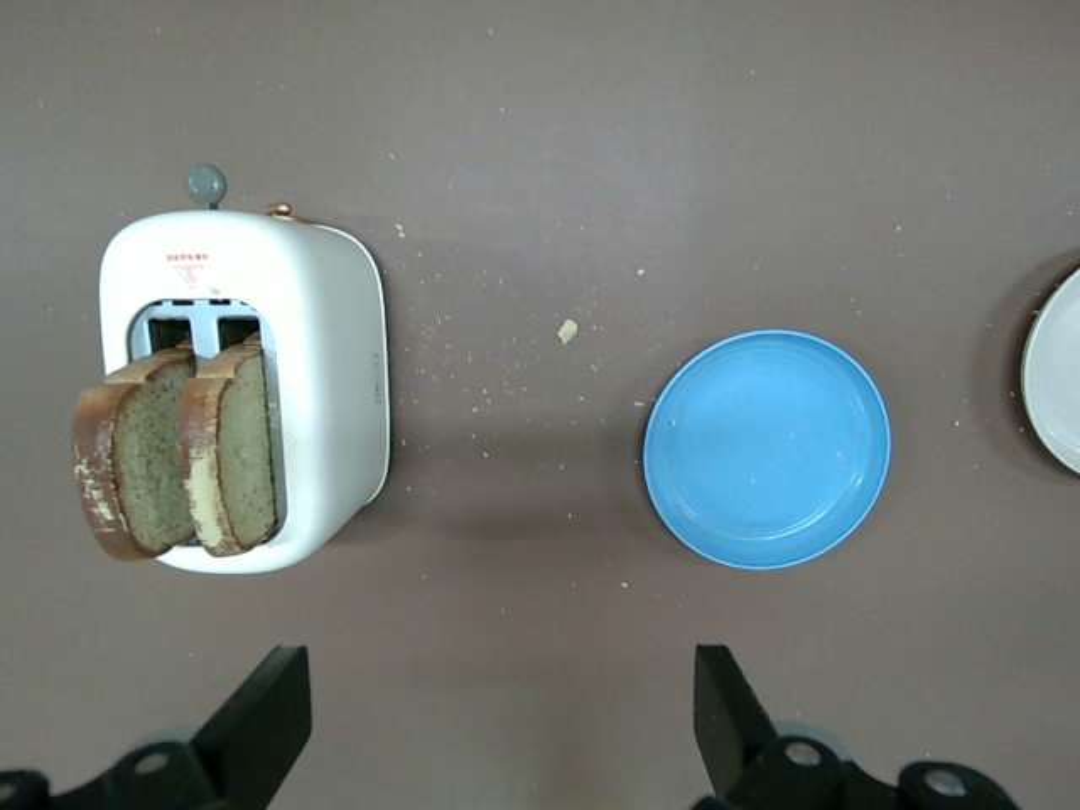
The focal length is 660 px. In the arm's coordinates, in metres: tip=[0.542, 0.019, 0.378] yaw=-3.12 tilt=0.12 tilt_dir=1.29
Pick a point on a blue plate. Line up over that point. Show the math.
Blue plate: pixel (768, 448)
Where the gripper would land: (550, 392)
Error right in the picture ≈ 0.180 m
Error up in the picture ≈ -0.048 m
Picture right, in the arm's axes = (cos(yaw), sin(yaw)) = (cos(-3.12), sin(-3.12)) = (-1.000, -0.022)
Picture up, in the arm's axes = (-sin(yaw), cos(yaw)) = (0.022, -1.000)
Move = error right × picture right + error up × picture up = 0.180 × (-1.000, -0.022) + (-0.048) × (0.022, -1.000) = (-0.181, 0.044) m
Goal = tip + move = (0.542, 0.019) + (-0.181, 0.044) = (0.361, 0.063) m
Distance to move = √((-0.181)² + 0.044²) = 0.186 m
Lined up before moving (within 0.02 m)? 0.186 ≥ 0.02, so no
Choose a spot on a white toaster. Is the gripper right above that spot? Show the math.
White toaster: pixel (321, 372)
Where the gripper would land: (550, 392)
Error right in the picture ≈ -0.133 m
Error up in the picture ≈ 0.040 m
Picture right, in the arm's axes = (cos(yaw), sin(yaw)) = (cos(-3.12), sin(-3.12)) = (-1.000, -0.022)
Picture up, in the arm's axes = (-sin(yaw), cos(yaw)) = (0.022, -1.000)
Move = error right × picture right + error up × picture up = -0.133 × (-1.000, -0.022) + 0.040 × (0.022, -1.000) = (0.134, -0.037) m
Goal = tip + move = (0.542, 0.019) + (0.134, -0.037) = (0.676, -0.018) m
Distance to move = √(0.134² + (-0.037)²) = 0.139 m
Lined up (within 0.02 m)? 0.139 ≥ 0.02, so no
